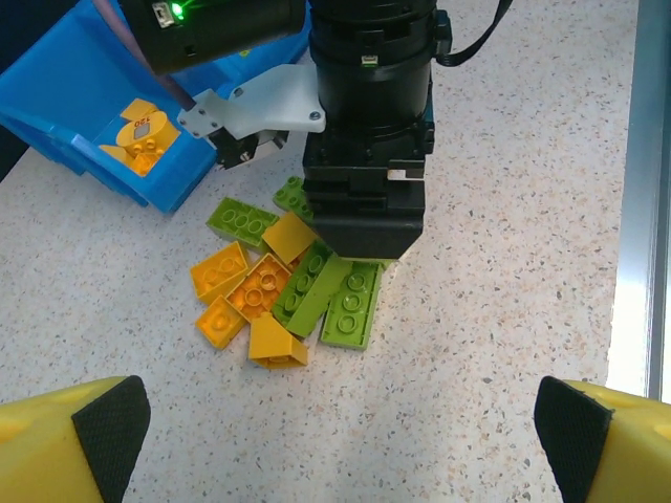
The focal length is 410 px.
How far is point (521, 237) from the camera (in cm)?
28.9
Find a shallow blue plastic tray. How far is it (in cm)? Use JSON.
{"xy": [66, 91], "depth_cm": 47.1}
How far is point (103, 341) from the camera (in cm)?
35.9
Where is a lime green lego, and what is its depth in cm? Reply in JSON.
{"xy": [301, 304], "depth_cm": 27.9}
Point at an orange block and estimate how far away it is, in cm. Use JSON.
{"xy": [255, 296], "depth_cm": 30.8}
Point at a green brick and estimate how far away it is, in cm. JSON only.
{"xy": [348, 324], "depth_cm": 28.8}
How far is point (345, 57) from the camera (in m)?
0.174
